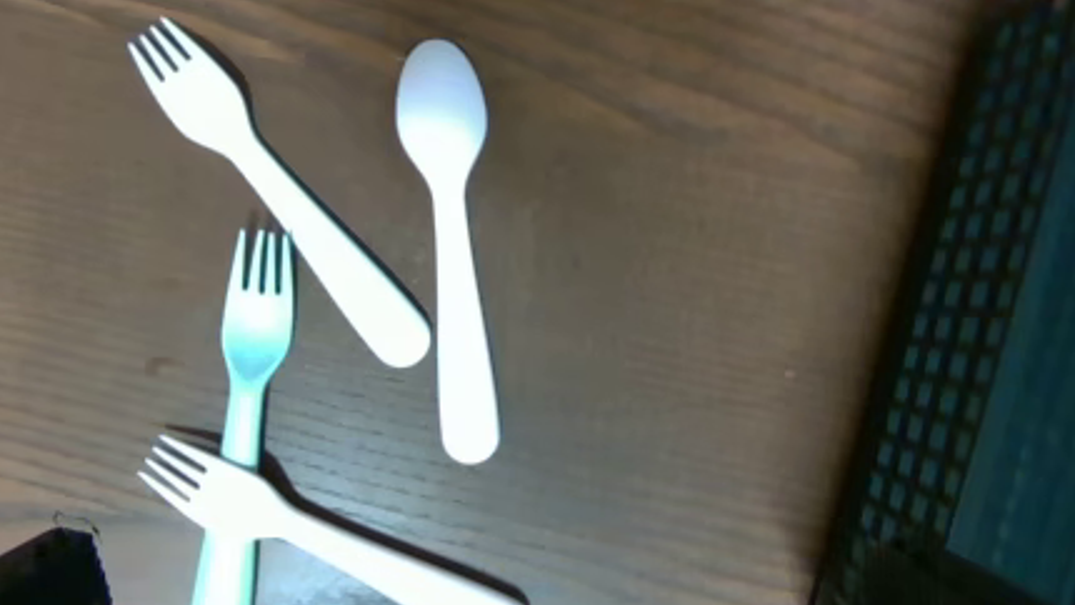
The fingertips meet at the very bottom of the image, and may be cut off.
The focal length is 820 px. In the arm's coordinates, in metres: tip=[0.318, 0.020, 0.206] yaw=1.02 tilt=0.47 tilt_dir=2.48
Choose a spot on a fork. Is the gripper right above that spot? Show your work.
Fork: pixel (206, 486)
Going straight down, the gripper lands at: (435, 380)
Gap right in the image ≈ -0.086 m
Gap up in the image ≈ -0.040 m
Image right, in the arm's axes = (cos(yaw), sin(yaw)) = (cos(1.02), sin(1.02)) = (0.523, 0.852)
Image up, in the arm's axes = (-sin(yaw), cos(yaw)) = (-0.852, 0.523)
Move = gap right × image right + gap up × image up = -0.086 × (0.523, 0.852) + (-0.040) × (-0.852, 0.523) = (-0.011, -0.094) m
Target = tip + move = (0.318, 0.020) + (-0.011, -0.094) = (0.307, -0.074) m
Length of the move = √((-0.011)² + (-0.094)²) = 0.095 m
Lined up (within 0.02 m)? 0.095 ≥ 0.02, so no
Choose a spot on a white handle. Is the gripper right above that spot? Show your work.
White handle: pixel (378, 308)
Going straight down, the gripper lands at: (435, 380)
Gap right in the image ≈ -0.023 m
Gap up in the image ≈ 0.027 m
Image right, in the arm's axes = (cos(yaw), sin(yaw)) = (cos(1.02), sin(1.02)) = (0.523, 0.852)
Image up, in the arm's axes = (-sin(yaw), cos(yaw)) = (-0.852, 0.523)
Move = gap right × image right + gap up × image up = -0.023 × (0.523, 0.852) + 0.027 × (-0.852, 0.523) = (-0.035, -0.005) m
Target = tip + move = (0.318, 0.020) + (-0.035, -0.005) = (0.283, 0.015) m
Length of the move = √((-0.035)² + (-0.005)²) = 0.035 m
Lined up (within 0.02 m)? 0.035 ≥ 0.02, so no
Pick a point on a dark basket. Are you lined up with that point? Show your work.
Dark basket: pixel (1061, 451)
Going straight down, the gripper lands at: (435, 380)
Gap right in the image ≈ 0.247 m
Gap up in the image ≈ -0.026 m
Image right, in the arm's axes = (cos(yaw), sin(yaw)) = (cos(1.02), sin(1.02)) = (0.523, 0.852)
Image up, in the arm's axes = (-sin(yaw), cos(yaw)) = (-0.852, 0.523)
Move = gap right × image right + gap up × image up = 0.247 × (0.523, 0.852) + (-0.026) × (-0.852, 0.523) = (0.151, 0.197) m
Target = tip + move = (0.318, 0.020) + (0.151, 0.197) = (0.469, 0.217) m
Length of the move = √(0.151² + 0.197²) = 0.248 m
Lined up (within 0.02 m)? 0.248 ≥ 0.02, so no
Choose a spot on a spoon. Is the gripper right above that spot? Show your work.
Spoon: pixel (441, 88)
Going straight down, the gripper lands at: (435, 380)
Gap right in the image ≈ 0.000 m
Gap up in the image ≈ 0.110 m
Image right, in the arm's axes = (cos(yaw), sin(yaw)) = (cos(1.02), sin(1.02)) = (0.523, 0.852)
Image up, in the arm's axes = (-sin(yaw), cos(yaw)) = (-0.852, 0.523)
Move = gap right × image right + gap up × image up = 0.000 × (0.523, 0.852) + 0.110 × (-0.852, 0.523) = (-0.094, 0.058) m
Target = tip + move = (0.318, 0.020) + (-0.094, 0.058) = (0.224, 0.078) m
Length of the move = √((-0.094)² + 0.058²) = 0.110 m
Lined up (within 0.02 m)? 0.110 ≥ 0.02, so no
